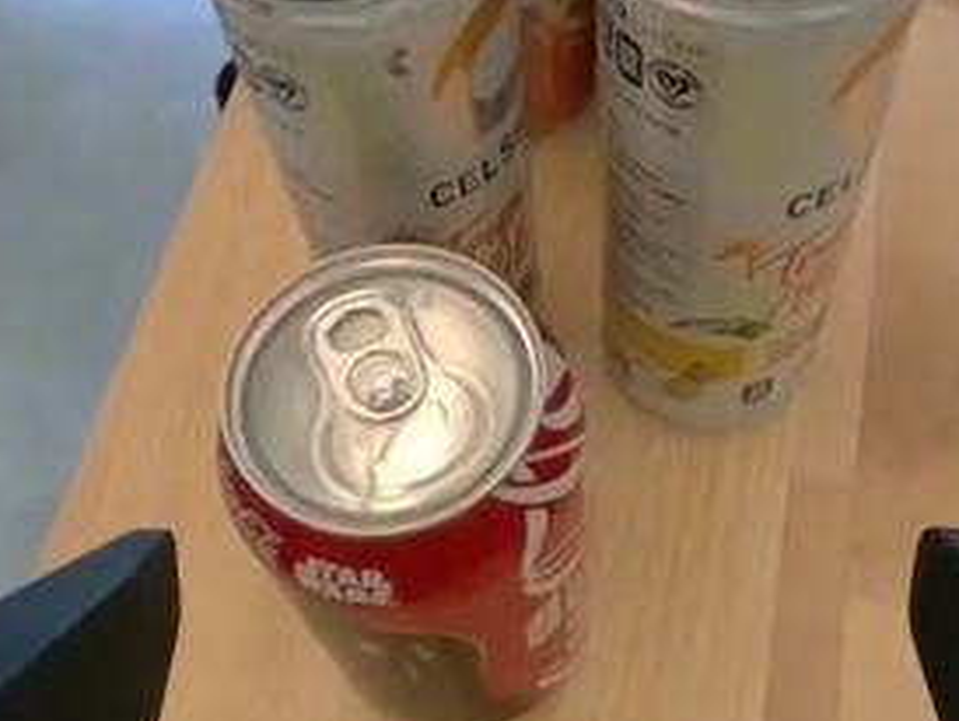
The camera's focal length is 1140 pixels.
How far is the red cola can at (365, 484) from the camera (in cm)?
18.6
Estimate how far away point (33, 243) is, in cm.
166.5
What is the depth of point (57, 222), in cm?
167.9
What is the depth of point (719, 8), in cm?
17.8
